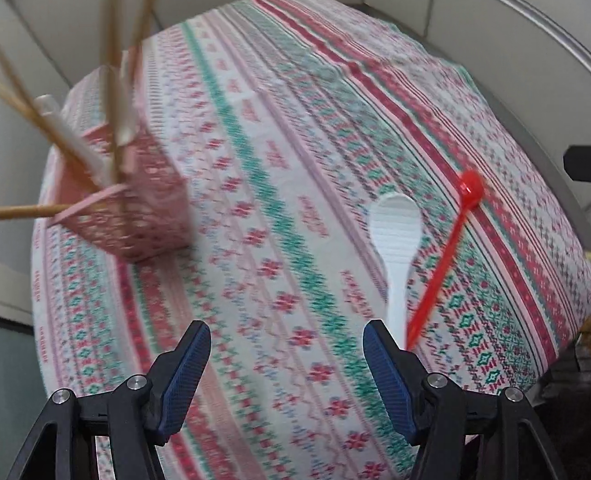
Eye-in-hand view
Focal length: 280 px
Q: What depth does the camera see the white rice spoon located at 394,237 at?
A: 214 millimeters
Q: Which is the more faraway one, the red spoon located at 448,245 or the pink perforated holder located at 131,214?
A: the red spoon
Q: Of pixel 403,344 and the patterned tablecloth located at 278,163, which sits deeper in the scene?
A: the patterned tablecloth located at 278,163
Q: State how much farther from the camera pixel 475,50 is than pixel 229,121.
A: 284 millimeters
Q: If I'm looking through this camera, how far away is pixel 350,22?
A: 362 millimeters
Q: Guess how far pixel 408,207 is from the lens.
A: 216 millimeters
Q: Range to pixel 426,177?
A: 235 millimeters
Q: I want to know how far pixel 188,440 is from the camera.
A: 164 millimeters
